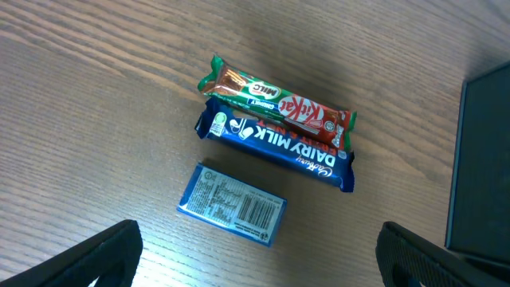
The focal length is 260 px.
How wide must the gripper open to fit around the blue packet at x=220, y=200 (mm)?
roughly 37 mm
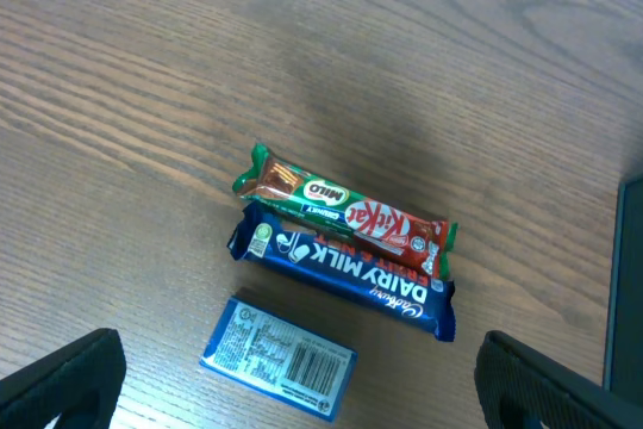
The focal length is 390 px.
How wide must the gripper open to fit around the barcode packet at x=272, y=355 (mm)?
roughly 36 mm
